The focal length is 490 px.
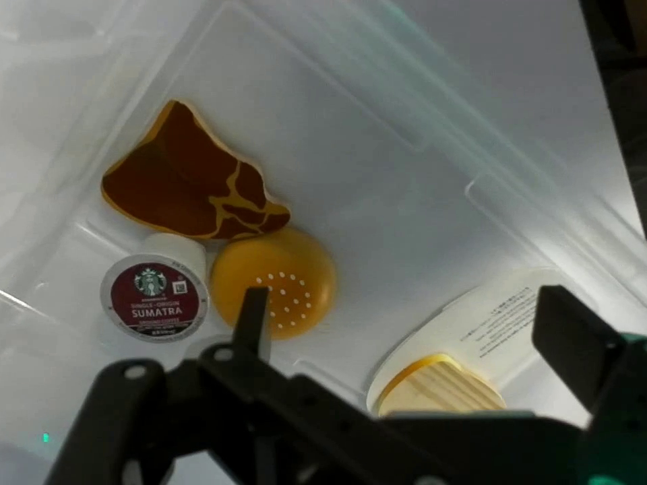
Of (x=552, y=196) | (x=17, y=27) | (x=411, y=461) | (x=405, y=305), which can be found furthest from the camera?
(x=405, y=305)

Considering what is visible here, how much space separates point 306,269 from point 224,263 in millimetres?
45

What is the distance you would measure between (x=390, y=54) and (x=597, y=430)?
0.195 meters

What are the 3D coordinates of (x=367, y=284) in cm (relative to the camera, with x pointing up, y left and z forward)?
(-2.5, -2.6, 29.2)

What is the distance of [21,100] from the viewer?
23.9 cm

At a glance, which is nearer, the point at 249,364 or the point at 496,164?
the point at 249,364

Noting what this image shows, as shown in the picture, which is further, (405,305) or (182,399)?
(405,305)

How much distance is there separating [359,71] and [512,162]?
9.4 cm

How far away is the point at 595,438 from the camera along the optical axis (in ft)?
0.262

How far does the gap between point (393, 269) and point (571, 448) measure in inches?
8.02

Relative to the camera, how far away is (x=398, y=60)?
23.8 cm

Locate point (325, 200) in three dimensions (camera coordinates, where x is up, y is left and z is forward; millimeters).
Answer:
(23, -1, 268)

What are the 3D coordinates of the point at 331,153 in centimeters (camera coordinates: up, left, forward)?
(4.6, -0.4, 25.6)

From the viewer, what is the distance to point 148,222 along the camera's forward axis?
0.829ft

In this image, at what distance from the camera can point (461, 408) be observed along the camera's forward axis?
0.326m

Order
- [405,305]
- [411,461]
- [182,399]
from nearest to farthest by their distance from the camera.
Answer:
[411,461], [182,399], [405,305]

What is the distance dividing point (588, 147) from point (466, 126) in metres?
0.066

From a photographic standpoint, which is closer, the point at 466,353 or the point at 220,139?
the point at 220,139

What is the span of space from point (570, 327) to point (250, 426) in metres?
0.094

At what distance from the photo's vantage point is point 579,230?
281 mm

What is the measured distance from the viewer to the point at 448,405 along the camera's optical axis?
32.5 centimetres

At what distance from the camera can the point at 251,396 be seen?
0.309ft

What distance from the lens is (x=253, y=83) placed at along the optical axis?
0.239 meters
